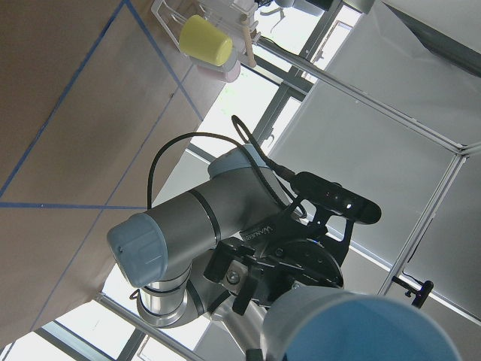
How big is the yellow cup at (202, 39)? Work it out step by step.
True size ~ 10.1 cm
Edge pixels: (181, 29), (230, 53)
Size in pixels = sqrt((230 - 181)**2 + (53 - 29)**2) = 55 px
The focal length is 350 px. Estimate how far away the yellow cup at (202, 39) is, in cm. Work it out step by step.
Depth = focal length * true size / size in pixels = 350 * 10.1 / 55 = 64.3 cm
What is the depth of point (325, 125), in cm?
258.3
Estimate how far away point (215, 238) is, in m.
0.424
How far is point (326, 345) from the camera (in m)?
0.234
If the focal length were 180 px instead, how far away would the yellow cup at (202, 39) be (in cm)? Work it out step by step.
Depth = focal length * true size / size in pixels = 180 * 10.1 / 55 = 33.1 cm
